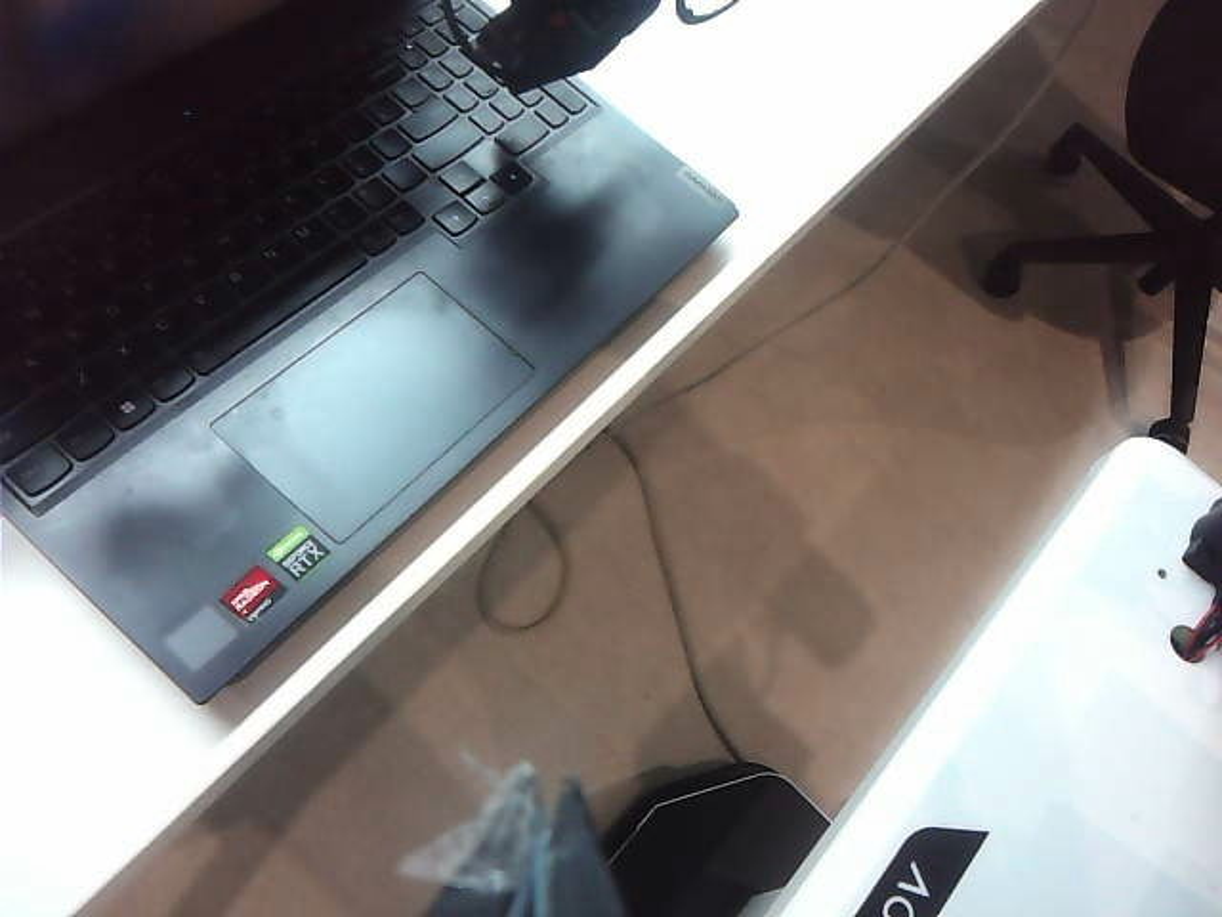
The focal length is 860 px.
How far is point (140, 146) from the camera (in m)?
0.412
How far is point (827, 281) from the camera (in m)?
1.477
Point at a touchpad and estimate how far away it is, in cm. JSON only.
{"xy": [373, 402], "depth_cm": 38.4}
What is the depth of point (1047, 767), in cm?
39.4
